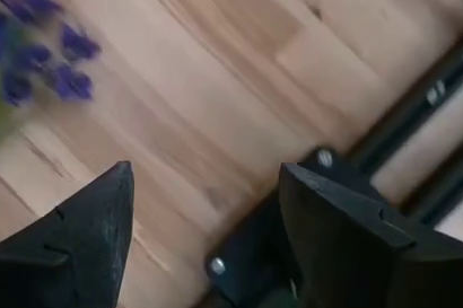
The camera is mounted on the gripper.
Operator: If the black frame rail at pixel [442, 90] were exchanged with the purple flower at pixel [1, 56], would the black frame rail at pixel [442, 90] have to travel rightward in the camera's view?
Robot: no
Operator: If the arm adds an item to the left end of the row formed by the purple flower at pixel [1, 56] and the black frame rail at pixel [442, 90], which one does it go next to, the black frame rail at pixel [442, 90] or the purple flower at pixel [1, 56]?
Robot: the purple flower
